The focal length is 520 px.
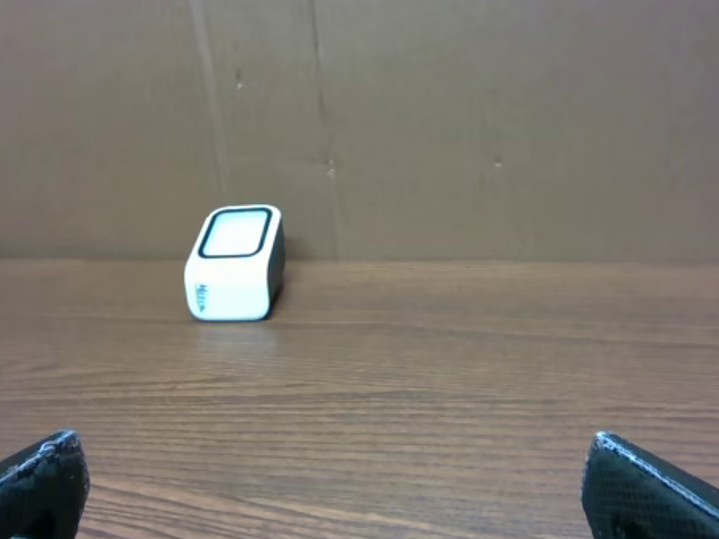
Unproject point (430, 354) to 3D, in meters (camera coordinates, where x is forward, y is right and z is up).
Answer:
(0.462, 0.063, -0.076)

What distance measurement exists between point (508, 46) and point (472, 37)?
1.51 inches

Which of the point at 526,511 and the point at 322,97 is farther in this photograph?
the point at 322,97

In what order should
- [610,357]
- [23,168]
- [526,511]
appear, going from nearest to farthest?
[526,511], [610,357], [23,168]

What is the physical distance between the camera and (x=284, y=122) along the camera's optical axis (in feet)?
2.015

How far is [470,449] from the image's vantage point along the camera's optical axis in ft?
1.164

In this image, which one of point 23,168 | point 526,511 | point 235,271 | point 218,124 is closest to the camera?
point 526,511

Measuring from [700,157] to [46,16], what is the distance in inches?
30.25

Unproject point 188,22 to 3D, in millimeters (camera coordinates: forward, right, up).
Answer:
(586, -199, 287)

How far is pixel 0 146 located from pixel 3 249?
0.568 ft

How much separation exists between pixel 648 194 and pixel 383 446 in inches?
16.31

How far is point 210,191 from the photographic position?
67.1cm

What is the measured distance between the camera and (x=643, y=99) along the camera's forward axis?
0.533 m

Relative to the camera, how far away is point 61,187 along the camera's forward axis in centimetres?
71.6

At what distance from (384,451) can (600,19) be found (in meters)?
0.454

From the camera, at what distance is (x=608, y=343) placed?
0.460 meters

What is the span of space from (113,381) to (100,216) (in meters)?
0.356

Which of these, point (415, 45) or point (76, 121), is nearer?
point (415, 45)

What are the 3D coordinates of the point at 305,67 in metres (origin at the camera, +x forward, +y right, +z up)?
(0.583, -0.062, 0.230)

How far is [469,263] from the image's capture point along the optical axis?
62.9cm

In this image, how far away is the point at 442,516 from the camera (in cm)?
30.7

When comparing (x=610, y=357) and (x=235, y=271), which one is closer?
(x=610, y=357)

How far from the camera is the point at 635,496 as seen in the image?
8.1 cm
